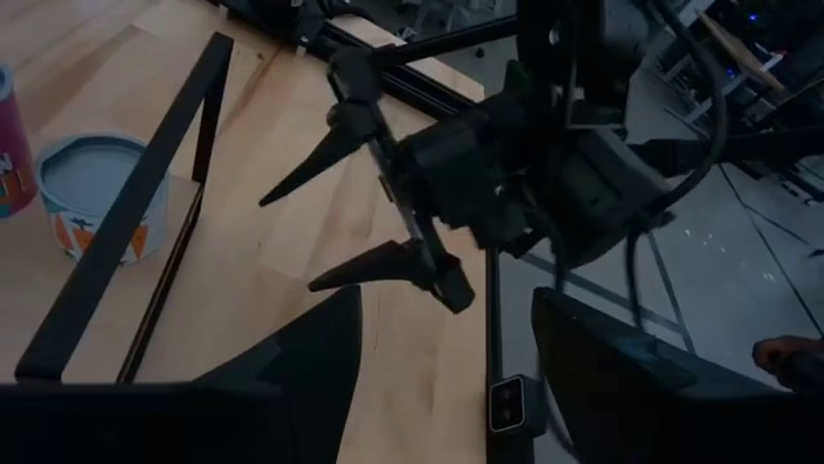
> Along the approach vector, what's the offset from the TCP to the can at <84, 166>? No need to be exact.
6 inches
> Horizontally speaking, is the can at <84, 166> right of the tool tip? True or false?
false
